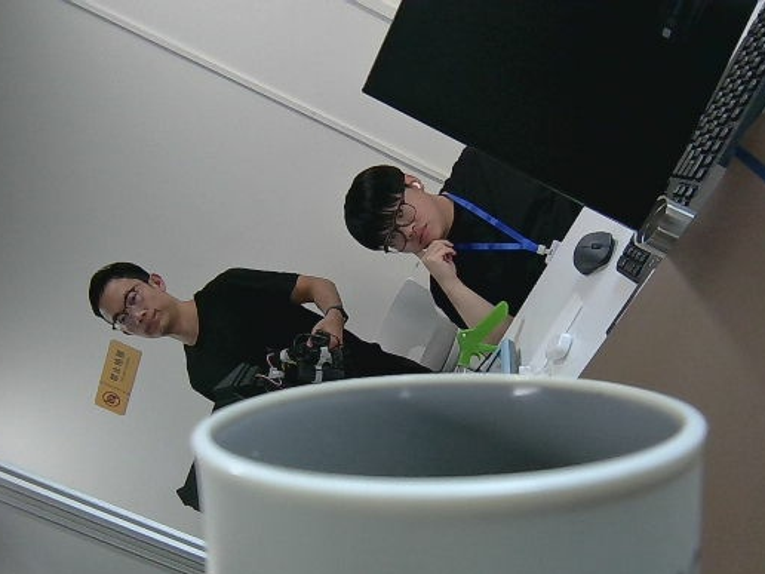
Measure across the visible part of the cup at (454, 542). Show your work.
Actual span: about 7.4 cm
Opposite edges: (206, 542), (699, 542)
Span in the image = 699 - 206 = 493 px
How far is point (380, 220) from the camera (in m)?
1.65
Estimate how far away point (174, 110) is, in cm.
257.8
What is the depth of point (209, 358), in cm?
211.7
